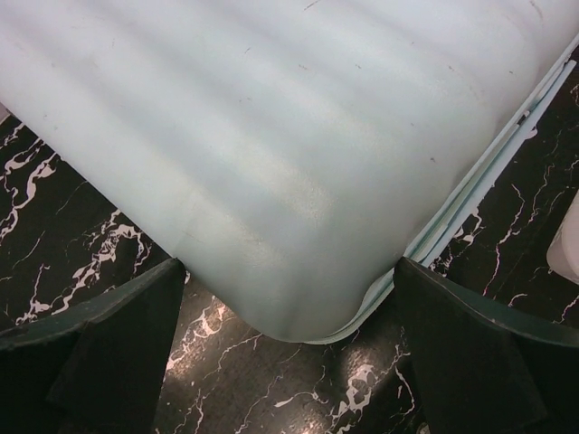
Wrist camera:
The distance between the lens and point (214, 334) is 35.6 cm.
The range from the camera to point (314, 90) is 13.5 cm.
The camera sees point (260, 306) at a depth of 13.1 cm.
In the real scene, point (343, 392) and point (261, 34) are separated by 30.6 cm, point to point.
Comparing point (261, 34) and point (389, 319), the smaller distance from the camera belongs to point (261, 34).
